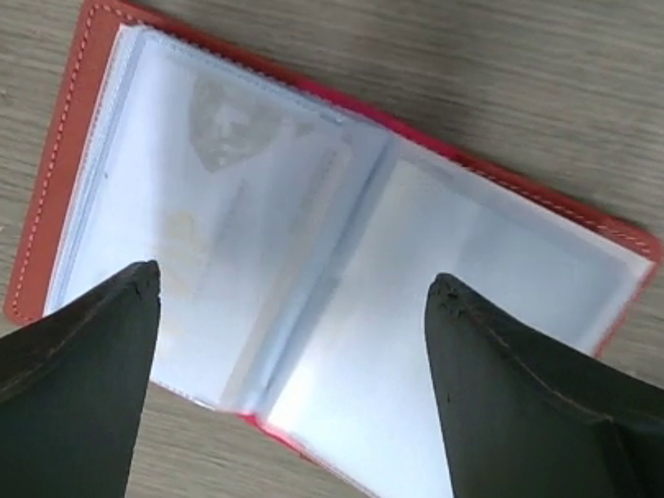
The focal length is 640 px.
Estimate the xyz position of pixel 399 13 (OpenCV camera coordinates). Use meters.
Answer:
(0.016, -0.057, 0.152)

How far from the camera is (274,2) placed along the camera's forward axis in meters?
0.154

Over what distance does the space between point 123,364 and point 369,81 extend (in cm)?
8.9

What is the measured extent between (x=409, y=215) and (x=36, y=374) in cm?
10.0

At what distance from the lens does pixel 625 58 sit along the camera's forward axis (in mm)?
150

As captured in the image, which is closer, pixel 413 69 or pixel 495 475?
pixel 495 475

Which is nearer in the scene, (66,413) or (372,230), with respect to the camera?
(66,413)

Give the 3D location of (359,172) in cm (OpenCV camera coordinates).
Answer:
(0.7, -1.9, 16.0)

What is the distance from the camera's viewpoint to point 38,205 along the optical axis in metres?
0.183

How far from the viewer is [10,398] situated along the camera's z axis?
7.6 cm

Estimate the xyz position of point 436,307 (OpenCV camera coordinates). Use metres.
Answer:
(0.023, 0.012, 0.142)

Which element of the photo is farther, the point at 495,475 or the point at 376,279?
the point at 376,279

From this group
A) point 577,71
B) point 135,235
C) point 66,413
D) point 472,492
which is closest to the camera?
point 66,413

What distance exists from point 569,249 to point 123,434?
0.106 meters

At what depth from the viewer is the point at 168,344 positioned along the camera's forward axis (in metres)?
0.187

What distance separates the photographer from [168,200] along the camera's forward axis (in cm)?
16.7

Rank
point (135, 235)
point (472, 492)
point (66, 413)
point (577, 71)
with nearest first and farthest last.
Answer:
point (66, 413), point (472, 492), point (577, 71), point (135, 235)

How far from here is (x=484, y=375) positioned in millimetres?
107

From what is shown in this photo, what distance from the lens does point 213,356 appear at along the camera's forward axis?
0.612 ft

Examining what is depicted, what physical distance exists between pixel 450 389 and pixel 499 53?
80 millimetres

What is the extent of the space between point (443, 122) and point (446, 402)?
0.069 metres

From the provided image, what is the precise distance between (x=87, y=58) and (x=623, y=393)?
147mm

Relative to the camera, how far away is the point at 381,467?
0.623 feet
